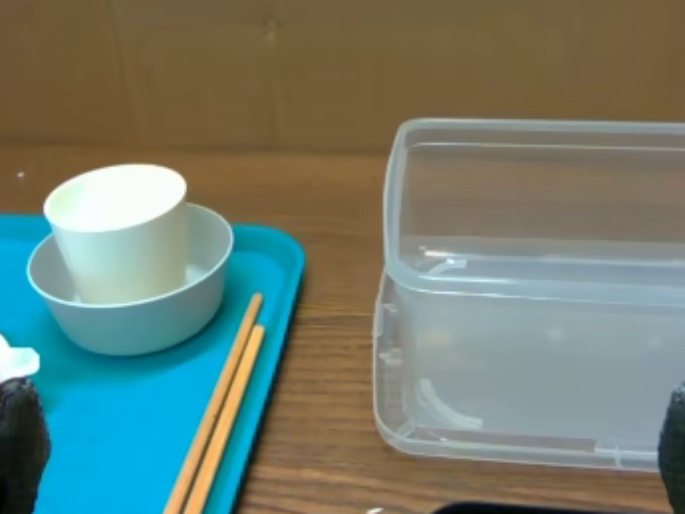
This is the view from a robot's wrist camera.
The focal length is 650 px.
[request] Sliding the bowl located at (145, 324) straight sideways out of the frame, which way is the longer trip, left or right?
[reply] Right
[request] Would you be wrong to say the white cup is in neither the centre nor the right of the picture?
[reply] No
